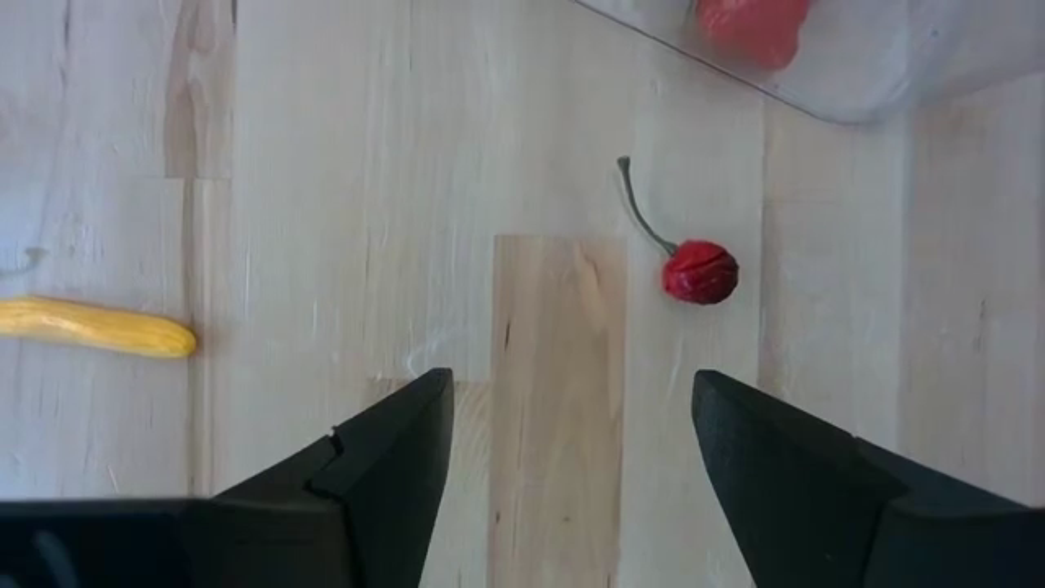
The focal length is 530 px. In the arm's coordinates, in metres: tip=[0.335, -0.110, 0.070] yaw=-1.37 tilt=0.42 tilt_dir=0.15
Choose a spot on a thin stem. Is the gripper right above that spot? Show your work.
Thin stem: pixel (665, 244)
Where the gripper would land: (554, 371)
Offset right in the picture ≈ 0.035 m
Offset up in the picture ≈ 0.041 m
Picture right, in the arm's axes = (cos(yaw), sin(yaw)) = (cos(-1.37), sin(-1.37)) = (0.199, -0.980)
Picture up, in the arm's axes = (-sin(yaw), cos(yaw)) = (0.980, 0.199)
Move = offset right × picture right + offset up × picture up = 0.035 × (0.199, -0.980) + 0.041 × (0.980, 0.199) = (0.047, -0.026) m
New position = tip + move = (0.335, -0.110) + (0.047, -0.026) = (0.382, -0.136) m
Distance to move = √(0.047² + (-0.026)²) = 0.054 m
Lined up (within 0.02 m)? 0.054 ≥ 0.02, so no
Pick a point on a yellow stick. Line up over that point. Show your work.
Yellow stick: pixel (59, 320)
Where the gripper would land: (554, 371)
Offset right in the picture ≈ -0.158 m
Offset up in the picture ≈ 0.017 m
Picture right, in the arm's axes = (cos(yaw), sin(yaw)) = (cos(-1.37), sin(-1.37)) = (0.199, -0.980)
Picture up, in the arm's axes = (-sin(yaw), cos(yaw)) = (0.980, 0.199)
Move = offset right × picture right + offset up × picture up = -0.158 × (0.199, -0.980) + 0.017 × (0.980, 0.199) = (-0.015, 0.158) m
New position = tip + move = (0.335, -0.110) + (-0.015, 0.158) = (0.320, 0.048) m
Distance to move = √((-0.015)² + 0.158²) = 0.159 m
Already lined up (within 0.02 m)? 0.159 ≥ 0.02, so no
